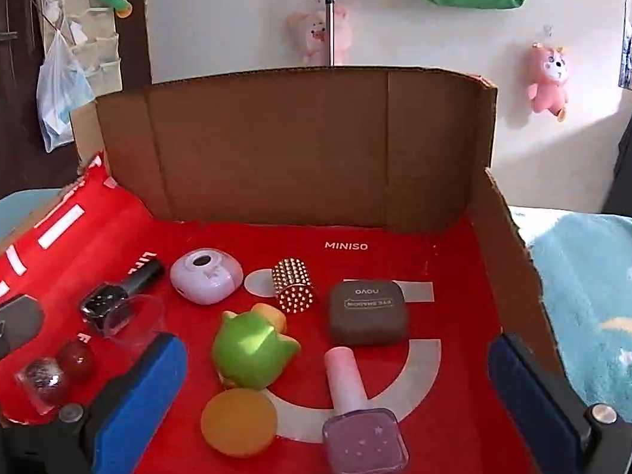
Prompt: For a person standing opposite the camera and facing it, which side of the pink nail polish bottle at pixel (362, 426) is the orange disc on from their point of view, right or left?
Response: Right

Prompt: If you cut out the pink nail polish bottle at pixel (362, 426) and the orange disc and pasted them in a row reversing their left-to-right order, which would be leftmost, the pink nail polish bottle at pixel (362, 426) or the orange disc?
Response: The pink nail polish bottle

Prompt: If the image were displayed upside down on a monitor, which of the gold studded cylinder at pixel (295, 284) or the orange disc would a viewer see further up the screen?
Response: The orange disc

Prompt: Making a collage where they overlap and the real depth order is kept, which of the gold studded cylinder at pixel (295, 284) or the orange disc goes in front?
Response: The orange disc

